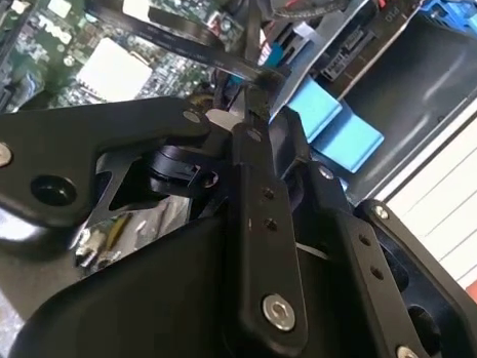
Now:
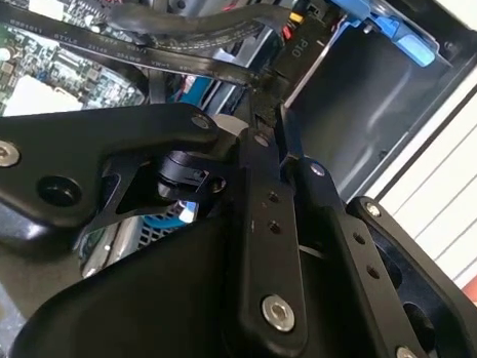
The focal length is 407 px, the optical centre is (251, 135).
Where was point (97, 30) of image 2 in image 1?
[177, 3]
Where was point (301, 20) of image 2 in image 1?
out of view
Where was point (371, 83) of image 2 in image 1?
[425, 66]
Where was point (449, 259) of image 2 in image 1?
[459, 256]
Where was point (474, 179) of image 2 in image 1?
out of view
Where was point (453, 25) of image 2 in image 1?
out of view
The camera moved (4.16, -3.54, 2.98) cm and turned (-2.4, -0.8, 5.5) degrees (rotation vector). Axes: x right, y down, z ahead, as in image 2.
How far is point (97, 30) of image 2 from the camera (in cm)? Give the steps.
Match in image 1: (177, 3)
Lens distortion: small
Without the rotation = (177, 3) rotated by (2.4, 0.8, -5.5) degrees = (169, -8)
Shift in x = 169 - 97 = 72 px
Pixels from centre = 169 - 251 = -82 px
Depth = (focal length × move right - pixels from centre × move ahead) / shift = (407 × 4.16 - (-82) × 2.98) / 72 = (1693.12 - (-244.36)) / 72 = 1937.48 / 72 = 26.9 cm
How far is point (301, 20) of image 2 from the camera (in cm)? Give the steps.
Match in image 1: out of view, so can't triangulate
Depth ≈ 14.6 cm
